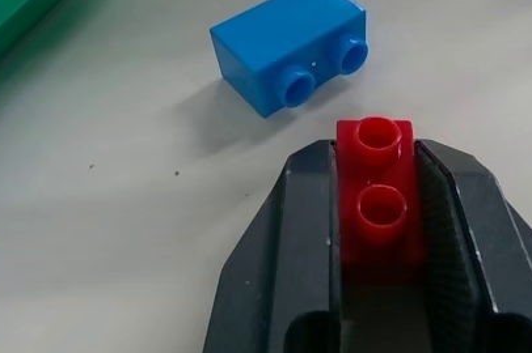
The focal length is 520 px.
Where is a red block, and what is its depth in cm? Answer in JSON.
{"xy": [381, 228], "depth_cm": 7.9}
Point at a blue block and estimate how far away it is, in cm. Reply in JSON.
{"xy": [285, 46], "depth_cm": 11.3}
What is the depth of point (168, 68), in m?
0.138
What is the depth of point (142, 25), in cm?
15.2
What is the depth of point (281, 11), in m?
0.121
